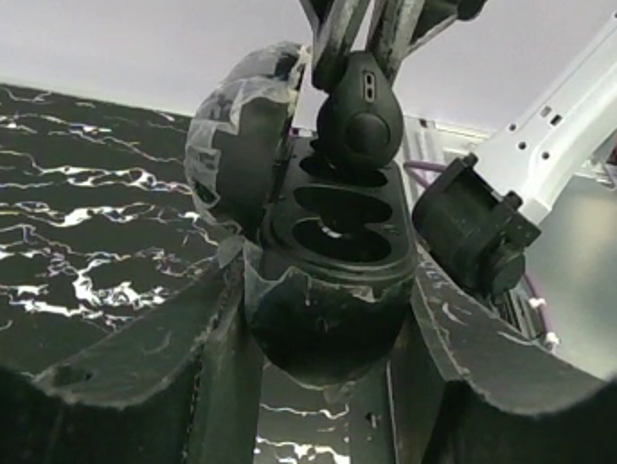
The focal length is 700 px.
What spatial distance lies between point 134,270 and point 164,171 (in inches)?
5.25

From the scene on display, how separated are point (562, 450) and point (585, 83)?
48.7cm

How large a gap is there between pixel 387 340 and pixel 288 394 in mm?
440

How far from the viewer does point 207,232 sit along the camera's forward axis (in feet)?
2.077

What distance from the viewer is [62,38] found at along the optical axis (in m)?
0.767

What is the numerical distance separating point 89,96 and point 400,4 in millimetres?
665

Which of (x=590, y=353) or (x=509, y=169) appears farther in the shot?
(x=590, y=353)

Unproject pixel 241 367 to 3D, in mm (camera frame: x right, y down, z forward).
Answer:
(-9, 19, 101)

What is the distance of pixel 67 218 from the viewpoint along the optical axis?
609 mm

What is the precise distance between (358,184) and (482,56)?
734mm

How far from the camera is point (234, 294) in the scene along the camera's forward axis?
0.354 ft

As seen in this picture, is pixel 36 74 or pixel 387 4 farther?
pixel 36 74

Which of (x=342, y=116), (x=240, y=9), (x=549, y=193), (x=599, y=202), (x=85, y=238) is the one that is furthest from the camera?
(x=599, y=202)

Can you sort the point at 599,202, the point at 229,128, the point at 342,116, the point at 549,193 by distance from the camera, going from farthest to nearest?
the point at 599,202, the point at 549,193, the point at 342,116, the point at 229,128

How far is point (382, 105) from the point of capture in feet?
0.431

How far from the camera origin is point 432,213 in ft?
1.743

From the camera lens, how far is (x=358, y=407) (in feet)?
1.767

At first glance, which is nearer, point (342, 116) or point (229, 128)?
point (229, 128)

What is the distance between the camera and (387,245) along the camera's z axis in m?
0.109

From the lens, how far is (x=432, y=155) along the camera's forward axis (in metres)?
0.803

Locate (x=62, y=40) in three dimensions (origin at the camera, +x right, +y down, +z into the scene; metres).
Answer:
(-0.274, -0.213, 0.769)

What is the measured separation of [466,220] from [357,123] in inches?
15.74

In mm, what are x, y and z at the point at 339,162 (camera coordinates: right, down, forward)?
(6, -13, 129)
